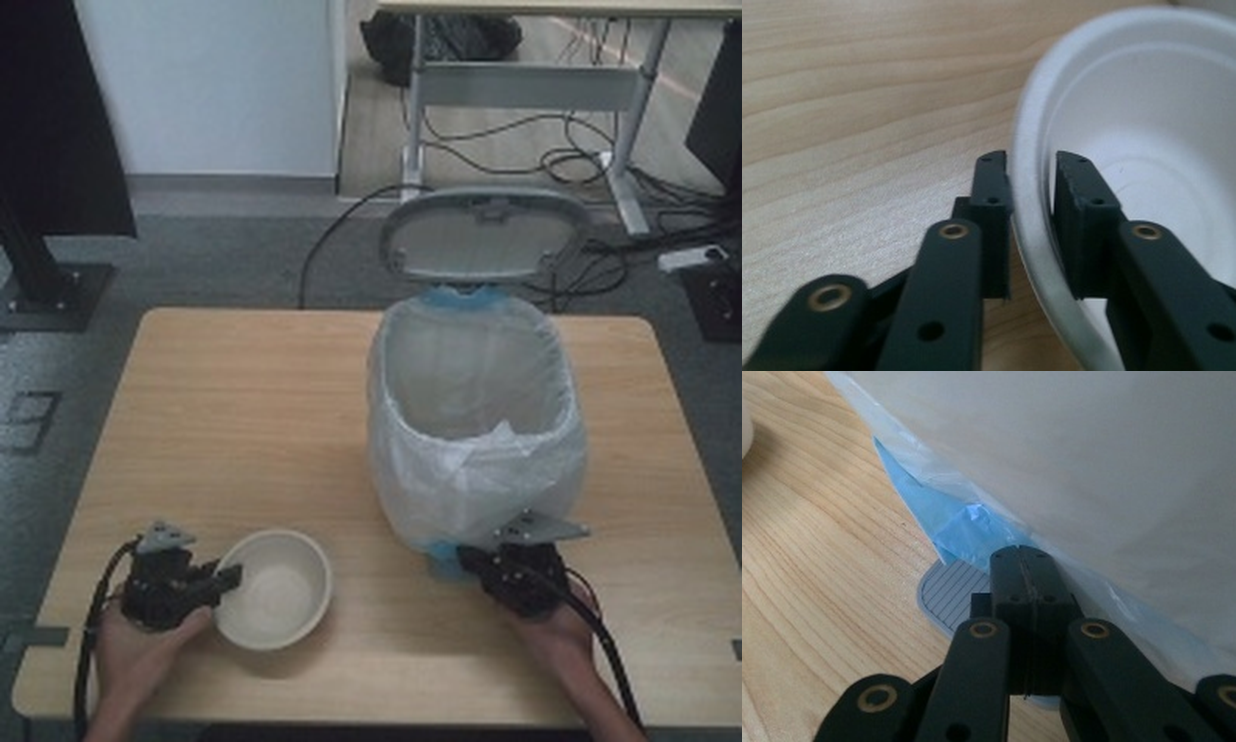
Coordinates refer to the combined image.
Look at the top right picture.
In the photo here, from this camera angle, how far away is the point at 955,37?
0.157m

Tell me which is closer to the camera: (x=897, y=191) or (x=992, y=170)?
(x=992, y=170)

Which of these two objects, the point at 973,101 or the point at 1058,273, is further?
the point at 973,101

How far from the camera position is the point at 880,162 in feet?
0.401

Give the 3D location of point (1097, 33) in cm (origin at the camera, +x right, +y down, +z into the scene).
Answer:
(3.4, -4.7, 10.4)

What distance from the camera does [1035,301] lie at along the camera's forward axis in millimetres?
114

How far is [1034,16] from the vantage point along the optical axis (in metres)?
0.177

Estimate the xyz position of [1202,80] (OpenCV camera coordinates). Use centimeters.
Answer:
(7.7, -3.8, 11.8)

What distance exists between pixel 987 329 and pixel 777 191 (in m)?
0.079

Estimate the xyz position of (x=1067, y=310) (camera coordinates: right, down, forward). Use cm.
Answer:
(1.7, 2.7, 7.2)

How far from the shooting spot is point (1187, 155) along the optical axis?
0.429 feet

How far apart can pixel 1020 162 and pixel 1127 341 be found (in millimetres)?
46

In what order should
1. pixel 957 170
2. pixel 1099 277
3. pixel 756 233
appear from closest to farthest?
pixel 1099 277
pixel 756 233
pixel 957 170

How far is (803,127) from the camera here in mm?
121

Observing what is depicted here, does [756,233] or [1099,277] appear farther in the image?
[756,233]

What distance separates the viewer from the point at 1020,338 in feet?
0.355

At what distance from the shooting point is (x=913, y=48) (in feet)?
0.485

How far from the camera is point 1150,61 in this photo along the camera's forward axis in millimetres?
115

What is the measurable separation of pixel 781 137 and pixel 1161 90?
0.440ft

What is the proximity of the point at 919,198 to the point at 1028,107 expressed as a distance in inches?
2.04

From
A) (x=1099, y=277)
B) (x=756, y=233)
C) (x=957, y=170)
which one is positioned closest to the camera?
(x=1099, y=277)

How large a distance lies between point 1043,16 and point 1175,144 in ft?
0.322
